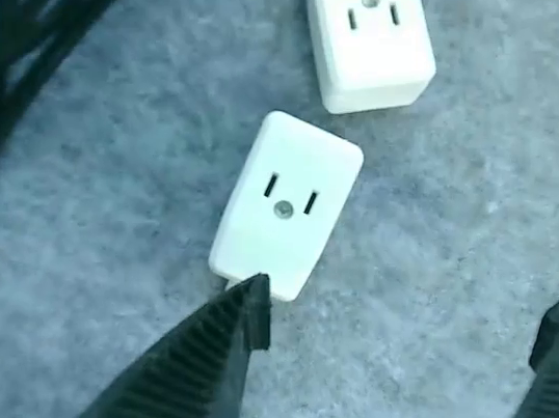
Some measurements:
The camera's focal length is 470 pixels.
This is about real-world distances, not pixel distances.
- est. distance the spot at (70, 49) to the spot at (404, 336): 5.7 inches
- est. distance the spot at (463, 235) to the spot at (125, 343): 4.7 inches
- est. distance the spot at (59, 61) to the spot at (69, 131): 0.9 inches
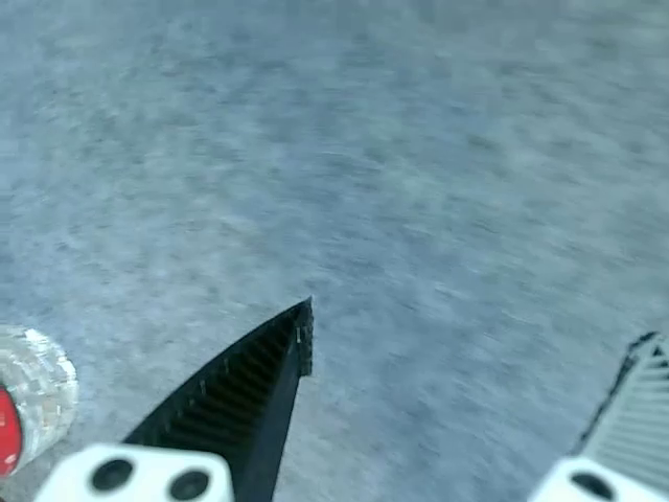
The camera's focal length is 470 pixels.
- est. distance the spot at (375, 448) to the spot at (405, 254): 3.3 inches
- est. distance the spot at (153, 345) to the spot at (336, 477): 4.0 inches
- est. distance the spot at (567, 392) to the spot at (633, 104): 4.5 inches
